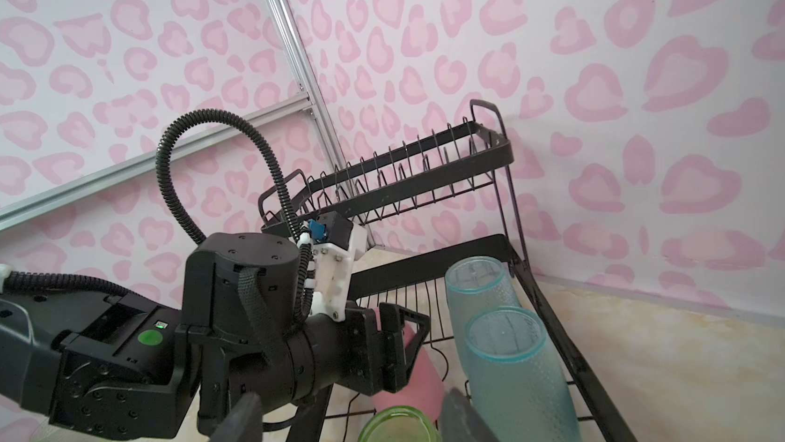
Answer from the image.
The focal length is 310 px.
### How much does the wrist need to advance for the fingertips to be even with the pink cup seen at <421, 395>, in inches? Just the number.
5.8

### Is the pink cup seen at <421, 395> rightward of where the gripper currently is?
Yes

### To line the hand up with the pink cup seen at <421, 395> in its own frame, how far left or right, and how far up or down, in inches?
right 2.9; down 7.5

